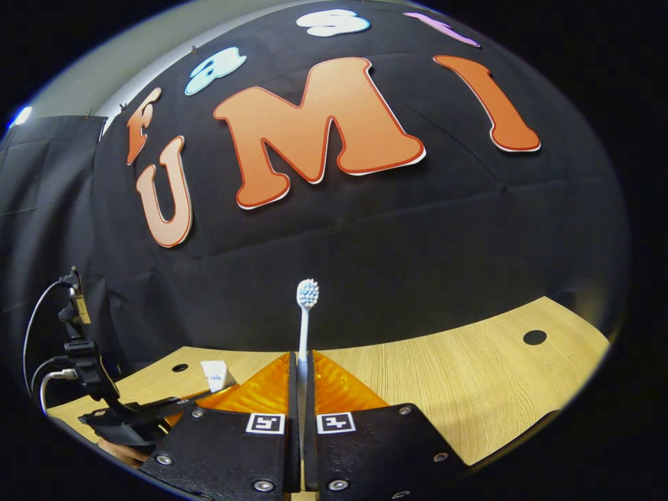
Length of the straight line joining the spot at pixel <246, 281> and the spot at pixel <128, 336>? Use cm. Format: JSON
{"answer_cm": 65.5}
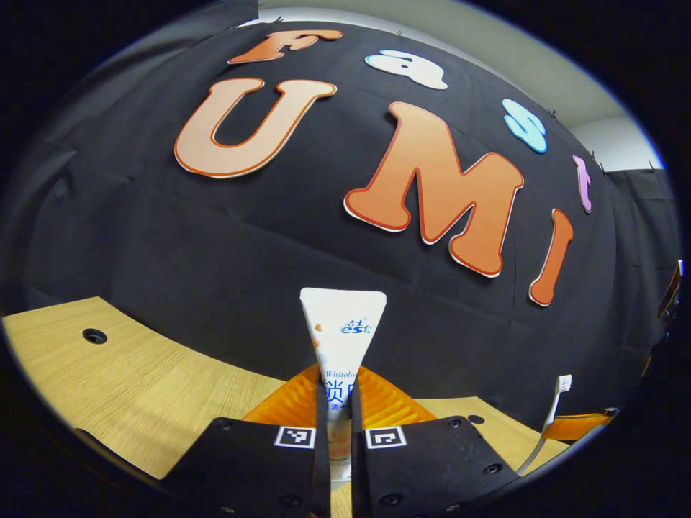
Length of the straight line joining the spot at pixel <184, 355> and the spot at pixel <191, 195>? Use cm. Format: JSON
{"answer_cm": 37.0}
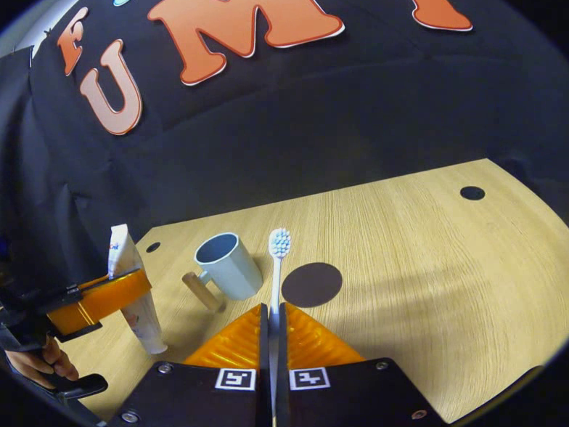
Length of the straight line joining the spot at pixel <350, 42> and the spot at pixel <276, 38>? Use cm. Format: JSON
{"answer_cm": 13.6}
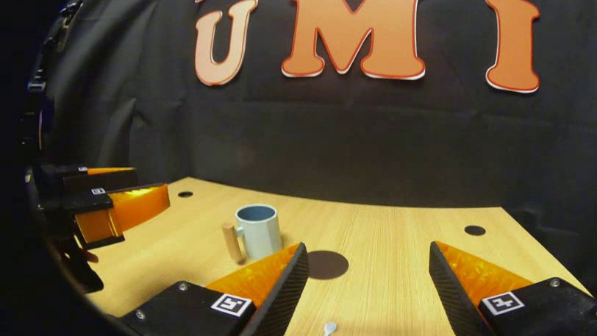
Length of the straight line joining the spot at pixel <237, 177> and the spot at pixel <469, 37>? Use cm. Format: JSON
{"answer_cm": 79.4}
